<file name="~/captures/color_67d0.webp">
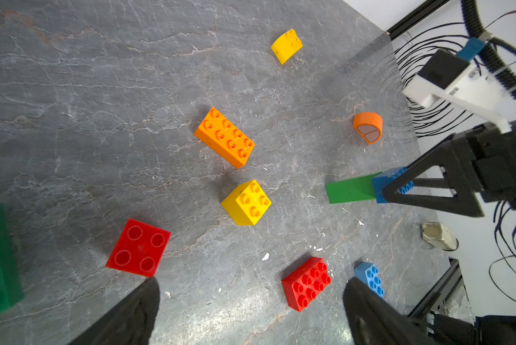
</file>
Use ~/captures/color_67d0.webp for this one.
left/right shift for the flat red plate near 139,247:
left by 8cm
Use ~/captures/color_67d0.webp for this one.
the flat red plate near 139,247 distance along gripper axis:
4cm
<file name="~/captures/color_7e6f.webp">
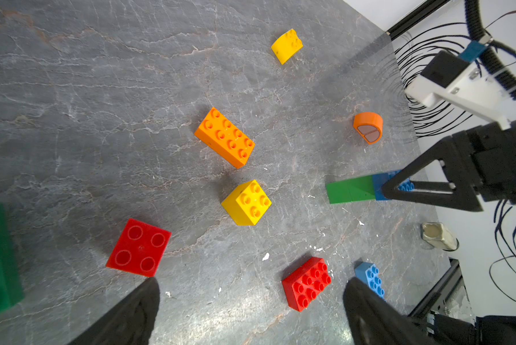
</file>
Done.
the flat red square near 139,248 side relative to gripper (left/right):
left
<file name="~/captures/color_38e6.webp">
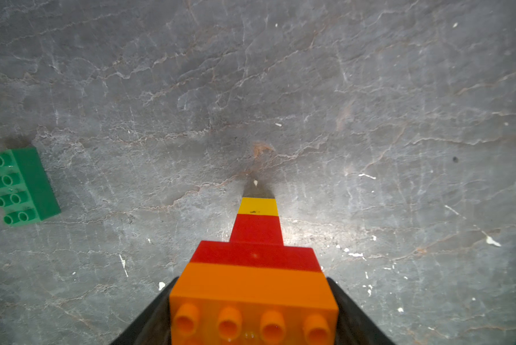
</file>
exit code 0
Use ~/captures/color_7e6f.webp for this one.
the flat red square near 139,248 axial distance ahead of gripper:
4cm
